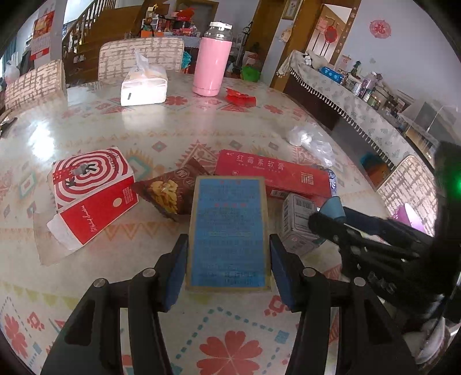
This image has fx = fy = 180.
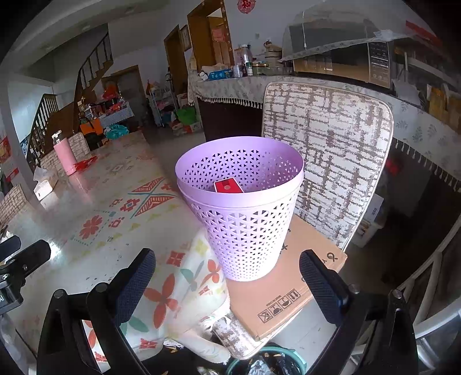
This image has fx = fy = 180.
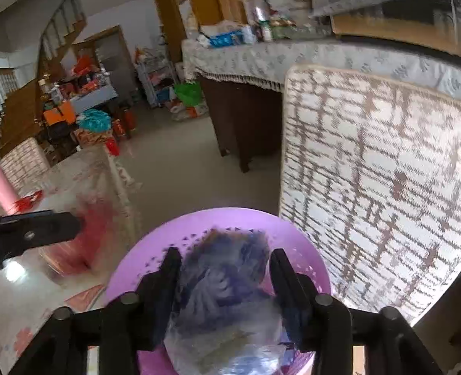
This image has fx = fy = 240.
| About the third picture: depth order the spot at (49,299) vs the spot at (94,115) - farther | The spot at (94,115). |
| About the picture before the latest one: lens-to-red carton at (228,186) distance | 0.314 m. |
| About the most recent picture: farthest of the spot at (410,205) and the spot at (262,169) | The spot at (262,169). |
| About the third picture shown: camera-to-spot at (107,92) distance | 2.533 m. |
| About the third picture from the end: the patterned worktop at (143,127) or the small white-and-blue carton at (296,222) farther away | The patterned worktop. |
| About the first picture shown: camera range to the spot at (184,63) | 1.857 m. |
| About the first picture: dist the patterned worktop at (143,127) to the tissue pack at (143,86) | 0.098 m. |
